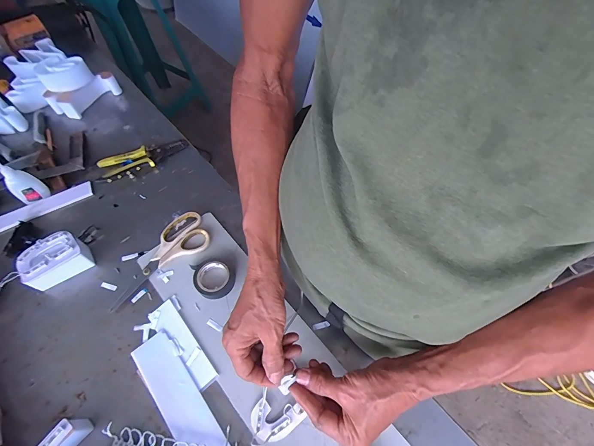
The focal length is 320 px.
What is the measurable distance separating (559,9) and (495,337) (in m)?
0.28

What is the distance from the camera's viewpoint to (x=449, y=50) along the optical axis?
6.73 inches

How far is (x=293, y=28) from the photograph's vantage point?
308 millimetres

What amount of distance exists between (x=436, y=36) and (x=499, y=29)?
0.03 m

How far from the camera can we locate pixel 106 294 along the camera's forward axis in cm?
48.9

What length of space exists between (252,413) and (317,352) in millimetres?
112

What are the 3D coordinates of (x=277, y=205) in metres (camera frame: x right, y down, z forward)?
(-0.024, -0.021, 0.385)

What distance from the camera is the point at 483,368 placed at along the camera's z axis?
1.000ft

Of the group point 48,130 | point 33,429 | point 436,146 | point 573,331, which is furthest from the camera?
point 48,130

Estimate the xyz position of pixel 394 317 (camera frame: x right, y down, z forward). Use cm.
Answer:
(8.9, 8.6, 28.9)

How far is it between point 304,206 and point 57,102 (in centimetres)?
64.1

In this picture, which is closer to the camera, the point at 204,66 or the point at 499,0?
the point at 499,0

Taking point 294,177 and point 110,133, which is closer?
point 294,177

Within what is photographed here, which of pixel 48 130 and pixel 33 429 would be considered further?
pixel 48 130

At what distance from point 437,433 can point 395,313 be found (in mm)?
230

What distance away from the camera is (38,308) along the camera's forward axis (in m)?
0.48

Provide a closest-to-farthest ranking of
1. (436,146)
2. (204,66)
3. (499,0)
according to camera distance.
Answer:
1. (499,0)
2. (436,146)
3. (204,66)

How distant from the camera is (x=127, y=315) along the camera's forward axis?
1.552 ft

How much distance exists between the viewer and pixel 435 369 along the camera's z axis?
0.32 meters

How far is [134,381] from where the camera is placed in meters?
0.43

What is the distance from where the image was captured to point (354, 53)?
8.05 inches

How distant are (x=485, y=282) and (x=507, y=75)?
0.502ft

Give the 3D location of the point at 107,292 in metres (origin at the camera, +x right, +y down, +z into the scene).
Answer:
(-0.292, 0.107, 0.491)
